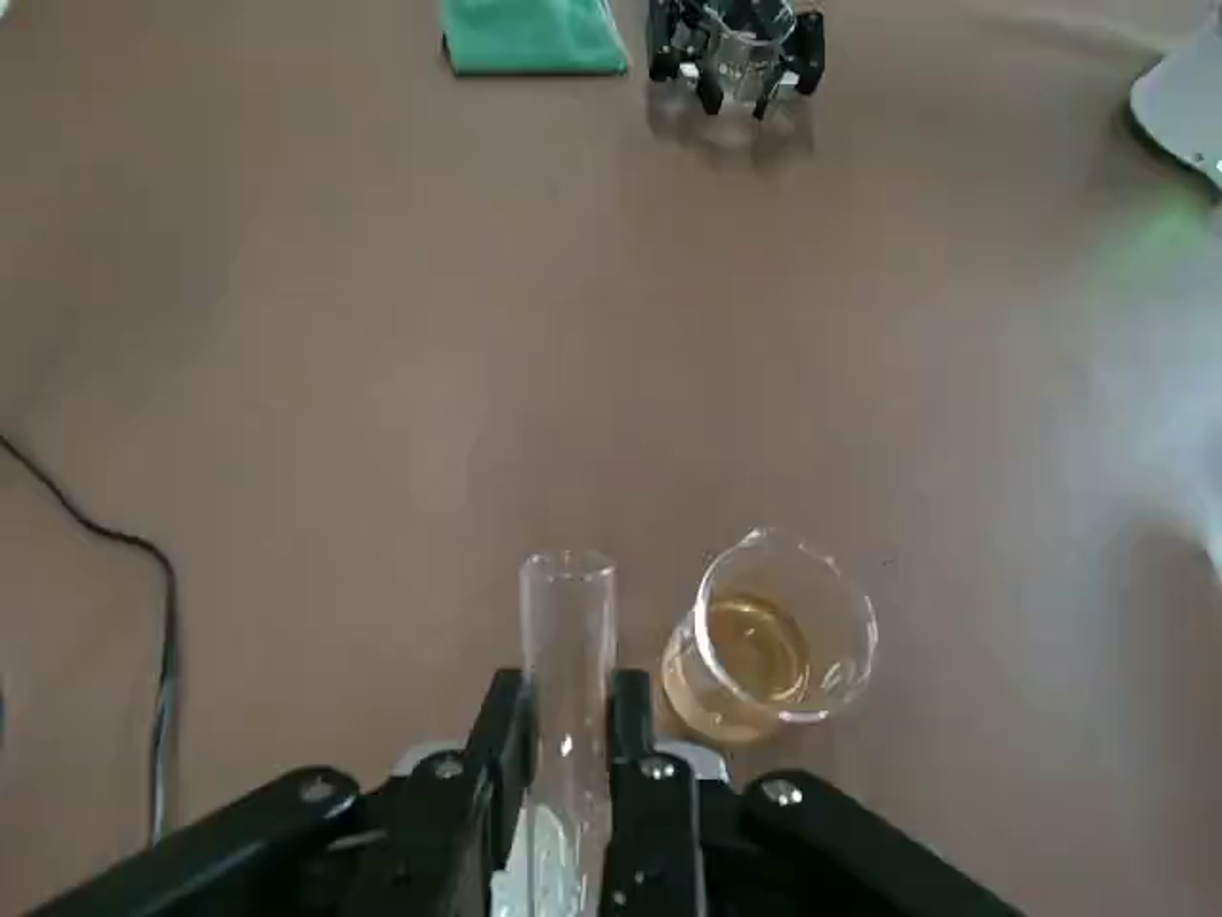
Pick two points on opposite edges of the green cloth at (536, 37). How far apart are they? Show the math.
Actual size ≈ 14.2 cm
Opposite edges: (445, 37), (619, 37)
Size in the image = 619 - 445 = 174 px
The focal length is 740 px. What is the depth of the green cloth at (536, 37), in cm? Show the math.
Depth = focal length × actual size / size in the image = 740 × 14.2 / 174 = 60.4 cm
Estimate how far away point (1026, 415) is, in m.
0.500
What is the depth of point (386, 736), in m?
0.353
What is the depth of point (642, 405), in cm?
45.9
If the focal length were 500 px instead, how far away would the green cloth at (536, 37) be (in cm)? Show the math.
Depth = focal length × actual size / size in the image = 500 × 14.2 / 174 = 40.8 cm
